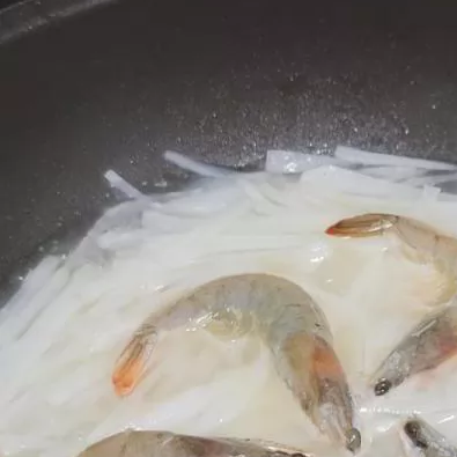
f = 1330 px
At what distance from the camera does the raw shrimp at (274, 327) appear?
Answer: 0.409 meters
